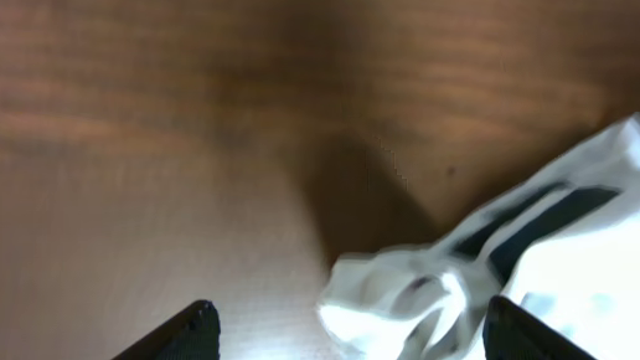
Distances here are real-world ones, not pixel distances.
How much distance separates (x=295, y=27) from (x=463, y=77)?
97 millimetres

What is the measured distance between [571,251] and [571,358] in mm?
114

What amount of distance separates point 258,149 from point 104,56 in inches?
3.32

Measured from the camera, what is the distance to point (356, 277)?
0.188 m

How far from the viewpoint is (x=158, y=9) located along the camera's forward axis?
0.200 meters

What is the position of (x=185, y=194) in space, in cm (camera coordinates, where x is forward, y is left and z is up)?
(20.0, 6.5, -0.7)

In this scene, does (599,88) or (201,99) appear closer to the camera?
(201,99)

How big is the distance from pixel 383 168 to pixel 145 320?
0.139 metres

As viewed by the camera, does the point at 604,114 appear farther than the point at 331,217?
Yes

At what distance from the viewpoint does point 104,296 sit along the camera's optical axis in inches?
7.61

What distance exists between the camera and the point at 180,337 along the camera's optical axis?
78mm

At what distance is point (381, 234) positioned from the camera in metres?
0.214

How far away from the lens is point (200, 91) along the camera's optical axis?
0.664 ft

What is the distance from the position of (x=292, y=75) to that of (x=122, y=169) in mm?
94

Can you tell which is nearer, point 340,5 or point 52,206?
point 52,206

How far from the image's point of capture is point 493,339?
9.3 cm

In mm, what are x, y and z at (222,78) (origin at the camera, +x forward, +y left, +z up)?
(204, 48, 51)

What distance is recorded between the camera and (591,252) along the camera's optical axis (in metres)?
0.160

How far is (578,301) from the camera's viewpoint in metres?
0.164

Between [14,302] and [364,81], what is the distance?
19.5 cm

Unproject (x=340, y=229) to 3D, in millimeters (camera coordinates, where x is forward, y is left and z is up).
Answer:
(211, -11, -26)

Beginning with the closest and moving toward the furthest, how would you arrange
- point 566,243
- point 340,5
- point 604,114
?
point 566,243 < point 340,5 < point 604,114

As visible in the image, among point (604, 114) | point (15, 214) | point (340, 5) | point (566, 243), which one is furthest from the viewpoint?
point (604, 114)
